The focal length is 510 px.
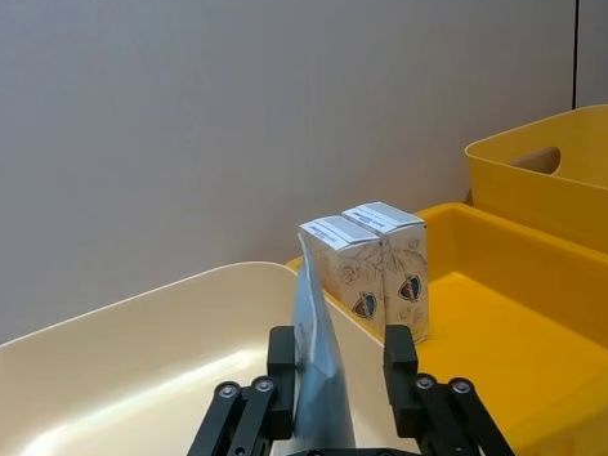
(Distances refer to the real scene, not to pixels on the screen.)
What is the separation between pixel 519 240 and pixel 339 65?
0.20 m

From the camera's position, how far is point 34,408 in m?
0.36

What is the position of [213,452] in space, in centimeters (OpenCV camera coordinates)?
(-2.5, 6.2, 13.7)

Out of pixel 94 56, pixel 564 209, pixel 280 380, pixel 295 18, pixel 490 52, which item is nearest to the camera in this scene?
pixel 280 380

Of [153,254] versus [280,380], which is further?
[153,254]

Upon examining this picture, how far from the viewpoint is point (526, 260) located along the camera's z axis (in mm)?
392

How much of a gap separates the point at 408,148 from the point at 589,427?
0.933 ft

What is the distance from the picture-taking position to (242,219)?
0.41 m

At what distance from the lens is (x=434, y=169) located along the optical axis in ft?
1.54

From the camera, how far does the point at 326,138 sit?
1.360 ft

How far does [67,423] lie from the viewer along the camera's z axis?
369 mm

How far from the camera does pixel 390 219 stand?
1.194 feet

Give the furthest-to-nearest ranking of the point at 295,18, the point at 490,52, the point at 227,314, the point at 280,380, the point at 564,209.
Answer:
the point at 490,52
the point at 227,314
the point at 295,18
the point at 564,209
the point at 280,380

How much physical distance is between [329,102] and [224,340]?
0.21m

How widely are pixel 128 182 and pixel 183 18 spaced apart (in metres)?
0.12

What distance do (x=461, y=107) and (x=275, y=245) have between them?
0.21 meters

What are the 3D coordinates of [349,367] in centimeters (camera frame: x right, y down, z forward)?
(2.9, 8.9, 31.8)

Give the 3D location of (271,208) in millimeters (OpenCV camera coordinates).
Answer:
(-26, -16, 412)

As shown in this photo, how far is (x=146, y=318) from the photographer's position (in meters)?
0.39

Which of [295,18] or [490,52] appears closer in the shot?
[295,18]

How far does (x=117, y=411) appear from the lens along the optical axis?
38.0 cm

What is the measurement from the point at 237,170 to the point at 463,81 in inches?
8.71

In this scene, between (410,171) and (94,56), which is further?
(410,171)
